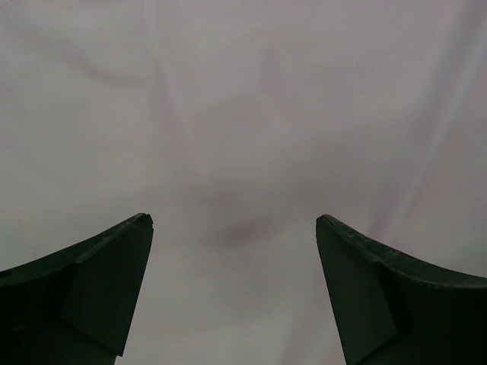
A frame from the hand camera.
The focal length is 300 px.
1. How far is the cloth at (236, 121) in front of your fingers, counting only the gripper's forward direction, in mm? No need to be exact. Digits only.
96
